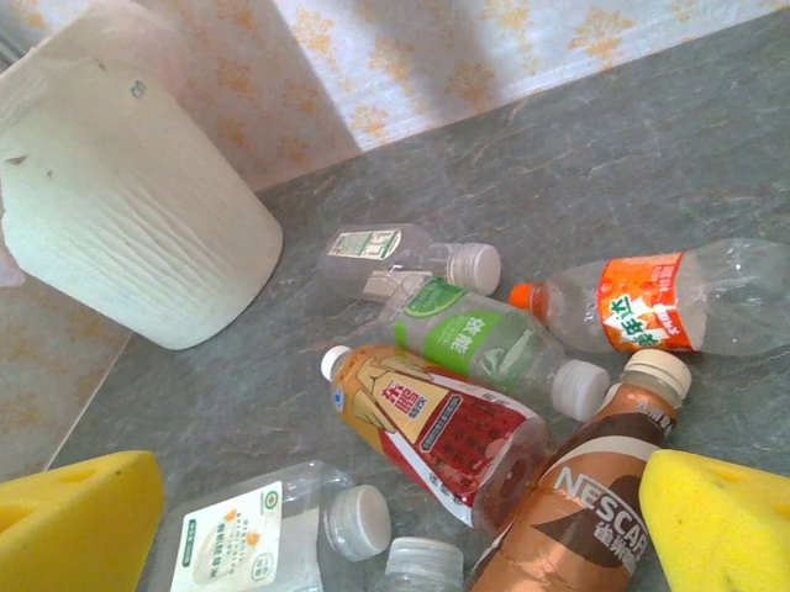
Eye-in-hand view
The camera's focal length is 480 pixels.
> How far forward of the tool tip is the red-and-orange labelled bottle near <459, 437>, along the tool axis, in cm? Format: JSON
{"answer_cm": 12}
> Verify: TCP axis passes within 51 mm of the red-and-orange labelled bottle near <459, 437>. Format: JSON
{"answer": false}
